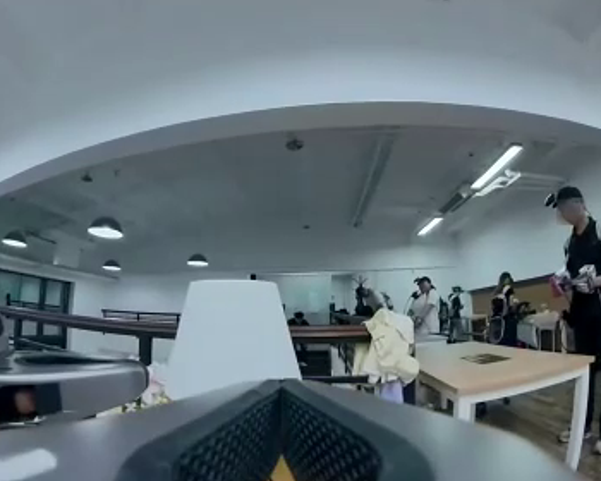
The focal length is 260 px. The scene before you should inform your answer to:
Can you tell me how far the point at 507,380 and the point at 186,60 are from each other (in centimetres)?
251.6

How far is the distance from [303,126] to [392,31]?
962 millimetres

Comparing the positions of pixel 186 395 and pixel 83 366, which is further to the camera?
pixel 186 395

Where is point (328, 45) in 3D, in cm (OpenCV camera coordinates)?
(19.5, -124.8, 145.5)

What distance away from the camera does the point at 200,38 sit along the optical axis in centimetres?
154.0

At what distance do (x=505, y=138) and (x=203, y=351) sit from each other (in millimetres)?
4504

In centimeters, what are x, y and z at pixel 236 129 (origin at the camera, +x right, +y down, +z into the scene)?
(-38.1, -67.2, 147.6)

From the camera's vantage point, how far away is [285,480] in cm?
35.6

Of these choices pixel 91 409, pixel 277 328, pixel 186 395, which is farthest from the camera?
pixel 277 328

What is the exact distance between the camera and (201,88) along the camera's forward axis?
1.428 metres

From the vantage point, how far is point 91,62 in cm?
157.5

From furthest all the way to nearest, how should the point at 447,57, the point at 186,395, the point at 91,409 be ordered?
the point at 447,57 → the point at 186,395 → the point at 91,409

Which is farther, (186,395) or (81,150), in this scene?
(81,150)

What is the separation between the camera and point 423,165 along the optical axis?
3995mm

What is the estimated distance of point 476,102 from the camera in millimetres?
1272

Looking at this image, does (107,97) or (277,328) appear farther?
(107,97)

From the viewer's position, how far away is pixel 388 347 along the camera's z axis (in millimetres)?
940

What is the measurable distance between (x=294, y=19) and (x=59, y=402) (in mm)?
2196

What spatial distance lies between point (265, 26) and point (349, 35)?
1.920 feet

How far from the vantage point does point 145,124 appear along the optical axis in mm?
1401

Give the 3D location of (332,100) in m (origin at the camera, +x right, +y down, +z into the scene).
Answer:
(0.179, -0.764, 1.330)

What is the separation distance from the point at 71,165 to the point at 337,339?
221.9 cm

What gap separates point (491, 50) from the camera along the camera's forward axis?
1.390 m
